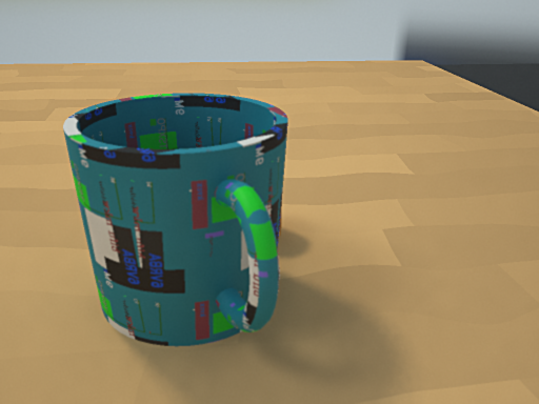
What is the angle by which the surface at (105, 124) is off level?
~88 deg.
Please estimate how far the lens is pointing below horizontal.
~24 deg.
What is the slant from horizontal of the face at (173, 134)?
~87 deg.
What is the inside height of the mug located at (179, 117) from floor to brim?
~8.2 centimeters.
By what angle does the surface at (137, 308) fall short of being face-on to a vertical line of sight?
~87 deg.
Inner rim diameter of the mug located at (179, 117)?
~8.1 centimeters.
